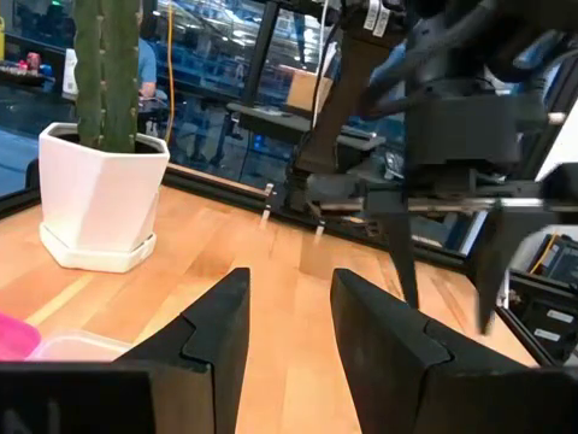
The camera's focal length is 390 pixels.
What depth does the camera see point (235, 357) at? Answer: 7.7 centimeters
Is point (278, 124) less than 240 centimeters out from the lens? True or false? Answer: True
Where along the depth axis is point (210, 177), counting from the camera? Answer: 84.5 centimeters
